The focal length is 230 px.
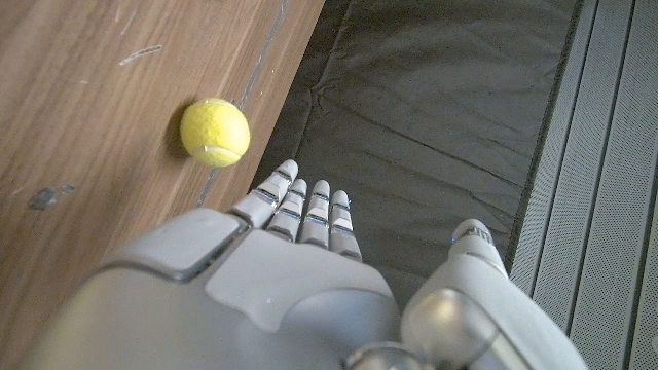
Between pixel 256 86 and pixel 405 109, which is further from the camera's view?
pixel 405 109

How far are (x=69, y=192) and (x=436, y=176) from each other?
0.731 metres

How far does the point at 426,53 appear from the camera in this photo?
0.690 meters

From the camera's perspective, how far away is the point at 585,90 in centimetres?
132.8

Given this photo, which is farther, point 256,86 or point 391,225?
point 391,225

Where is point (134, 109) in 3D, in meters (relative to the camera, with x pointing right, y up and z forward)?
(-0.148, 0.058, 0.170)

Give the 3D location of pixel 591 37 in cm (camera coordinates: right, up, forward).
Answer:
(149.1, 83.0, 131.9)

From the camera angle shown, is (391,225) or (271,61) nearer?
(271,61)

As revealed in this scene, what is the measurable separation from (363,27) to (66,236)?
0.740 meters

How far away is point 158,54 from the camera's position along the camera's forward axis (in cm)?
17.3

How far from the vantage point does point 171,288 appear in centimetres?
5.0

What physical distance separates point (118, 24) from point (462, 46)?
0.843 metres

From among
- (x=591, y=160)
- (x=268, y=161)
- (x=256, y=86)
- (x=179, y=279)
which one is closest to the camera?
(x=179, y=279)

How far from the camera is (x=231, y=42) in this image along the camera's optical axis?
0.261 metres

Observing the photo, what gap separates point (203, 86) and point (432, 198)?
0.635m

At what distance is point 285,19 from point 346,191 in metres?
0.390

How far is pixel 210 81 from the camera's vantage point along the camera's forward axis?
9.84 inches

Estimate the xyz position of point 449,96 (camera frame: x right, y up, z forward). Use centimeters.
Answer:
(36.0, 27.7, 70.5)

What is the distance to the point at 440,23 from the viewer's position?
693mm

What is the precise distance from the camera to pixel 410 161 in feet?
2.234

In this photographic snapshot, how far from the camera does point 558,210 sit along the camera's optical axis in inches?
50.33

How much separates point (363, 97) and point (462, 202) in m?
0.424

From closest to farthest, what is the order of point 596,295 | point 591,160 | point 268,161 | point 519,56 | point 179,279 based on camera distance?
point 179,279 < point 268,161 < point 519,56 < point 596,295 < point 591,160
